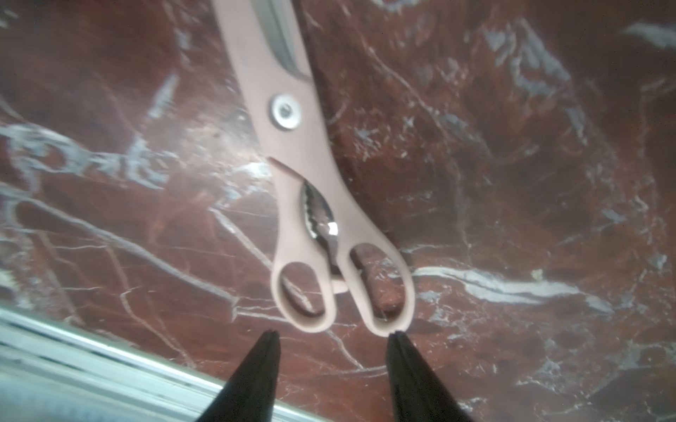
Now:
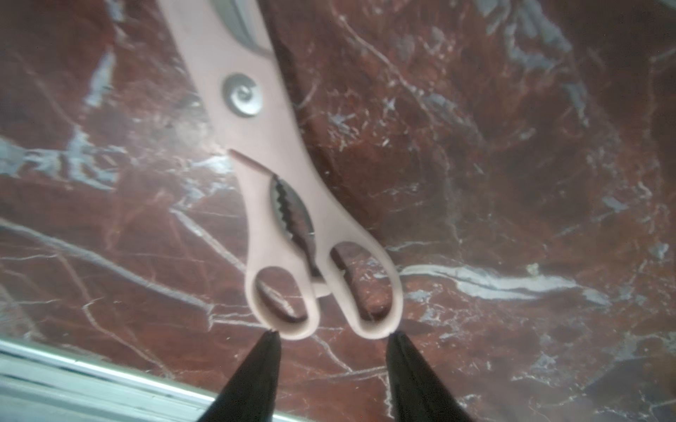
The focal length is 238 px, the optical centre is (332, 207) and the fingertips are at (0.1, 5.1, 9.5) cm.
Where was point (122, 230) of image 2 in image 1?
[165, 226]
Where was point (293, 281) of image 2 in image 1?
[313, 278]
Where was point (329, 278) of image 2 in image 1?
[347, 276]
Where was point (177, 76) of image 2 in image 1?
[228, 94]
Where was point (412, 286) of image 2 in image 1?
[423, 287]
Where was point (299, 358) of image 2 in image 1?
[313, 353]
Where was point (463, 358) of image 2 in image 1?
[470, 359]
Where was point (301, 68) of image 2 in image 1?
[334, 90]
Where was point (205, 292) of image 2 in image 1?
[233, 285]
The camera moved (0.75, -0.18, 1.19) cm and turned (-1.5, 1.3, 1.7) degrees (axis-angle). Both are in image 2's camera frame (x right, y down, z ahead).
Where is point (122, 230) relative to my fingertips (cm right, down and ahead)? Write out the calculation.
Match in image 1: (165, 226)
Lens distortion: small
Without the rotation = (165, 226) rotated by (1.5, -1.3, -1.7) degrees = (158, 225)
Shift in x = 158 - 122 = 36 px
Pixels from centre = 158 - 332 = -174 px
Depth = (focal length * move right - pixels from centre * move ahead) / shift = (238 * 0.75 - (-174) * 1.19) / 36 = (178.5 - (-207.06)) / 36 = 385.56 / 36 = 10.7 cm
Right of the camera = (x - centre x) * depth / focal length = (122 - 332) * 10.7 / 238 = -9.4 cm
Down from the camera = (y - centre y) * depth / focal length = (230 - 207) * 10.7 / 238 = 1.0 cm
Offset = (right, down, depth) - fingertips = (-9.4, 1.0, 10.7) - (0.1, 5.1, 9.5) = (-9.5, -4.1, 1.2) cm
Between the fingers? no
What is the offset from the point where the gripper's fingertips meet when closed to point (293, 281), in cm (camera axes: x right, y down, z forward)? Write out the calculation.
Match in image 1: (313, 278)
Lens distortion: small
Without the rotation = (313, 278) rotated by (1.5, -1.3, -1.7) degrees = (310, 272)
Shift in x = 310 - 293 = 17 px
Pixels from centre = 310 - 332 = -22 px
Depth = (focal length * move right - pixels from centre * move ahead) / shift = (238 * 0.75 - (-22) * 1.19) / 17 = (178.5 - (-26.18)) / 17 = 204.68 / 17 = 12.0 cm
Right of the camera ~ -2.0 cm
Down from the camera ~ 3.5 cm
Offset = (right, down, depth) - fingertips = (-2.0, 3.5, 12.0) - (0.1, 5.1, 9.5) = (-2.1, -1.6, 2.5) cm
Between the fingers? no
